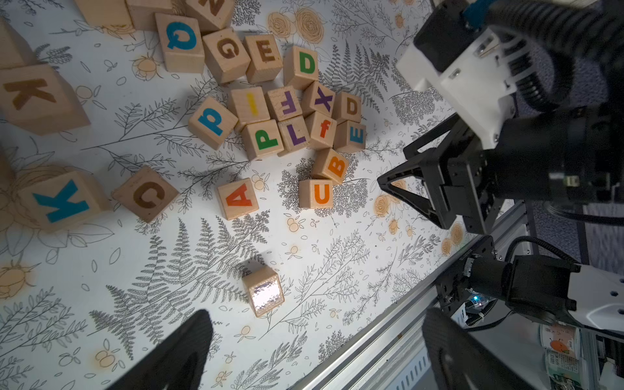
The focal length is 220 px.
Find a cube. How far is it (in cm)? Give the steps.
Pixel: (228, 60)
Endpoints: (206, 64), (242, 46)
Size in the image = √((242 − 206)² + (64 − 46)²) = 40 px
Real size ≈ 3.7 cm
Distance from the camera = focal length × real size ÷ size in the image = 220 × 3.7 ÷ 40 = 20.4 cm
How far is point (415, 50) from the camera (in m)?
0.15
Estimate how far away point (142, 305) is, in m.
0.18
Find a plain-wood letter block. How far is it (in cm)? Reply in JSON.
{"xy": [237, 194], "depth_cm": 19.5}
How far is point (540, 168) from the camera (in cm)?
13.7
